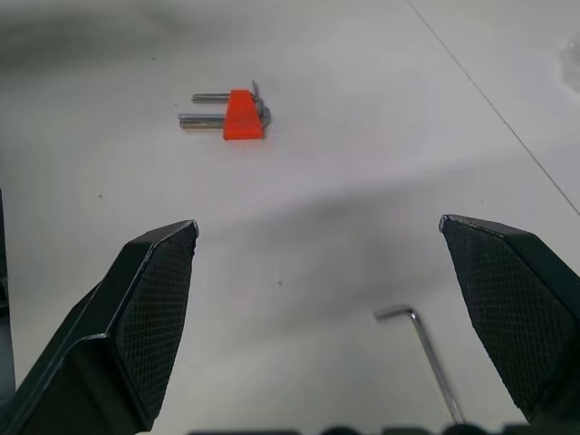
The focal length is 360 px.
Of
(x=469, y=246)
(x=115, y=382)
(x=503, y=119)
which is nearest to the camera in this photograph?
(x=115, y=382)

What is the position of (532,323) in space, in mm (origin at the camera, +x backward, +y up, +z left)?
(-66, -20, -46)

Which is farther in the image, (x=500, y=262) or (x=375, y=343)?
(x=375, y=343)

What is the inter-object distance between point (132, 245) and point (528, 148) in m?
0.358

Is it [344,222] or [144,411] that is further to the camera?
[344,222]

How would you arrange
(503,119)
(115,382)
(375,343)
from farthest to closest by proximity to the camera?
(503,119) > (375,343) > (115,382)

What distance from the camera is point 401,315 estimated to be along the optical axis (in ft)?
0.711

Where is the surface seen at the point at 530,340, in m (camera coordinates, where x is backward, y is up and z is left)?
(-0.067, -0.023, -0.047)

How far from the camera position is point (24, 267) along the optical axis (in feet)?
0.734

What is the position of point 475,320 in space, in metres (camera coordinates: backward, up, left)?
(-0.087, -0.025, -0.047)

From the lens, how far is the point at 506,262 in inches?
2.88

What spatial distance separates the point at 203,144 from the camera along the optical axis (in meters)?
0.275

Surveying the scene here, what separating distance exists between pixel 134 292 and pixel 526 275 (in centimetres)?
7.3

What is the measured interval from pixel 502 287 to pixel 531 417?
0.025 metres

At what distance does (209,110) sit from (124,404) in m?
0.261

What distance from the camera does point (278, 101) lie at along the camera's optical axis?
304mm

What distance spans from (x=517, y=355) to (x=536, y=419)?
0.037 ft

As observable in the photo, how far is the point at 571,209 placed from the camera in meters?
0.289

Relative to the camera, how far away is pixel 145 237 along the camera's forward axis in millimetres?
84

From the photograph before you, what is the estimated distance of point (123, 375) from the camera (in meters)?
0.061

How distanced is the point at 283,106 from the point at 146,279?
0.846 ft

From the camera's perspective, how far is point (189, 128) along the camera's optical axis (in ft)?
0.922

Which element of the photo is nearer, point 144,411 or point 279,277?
point 144,411
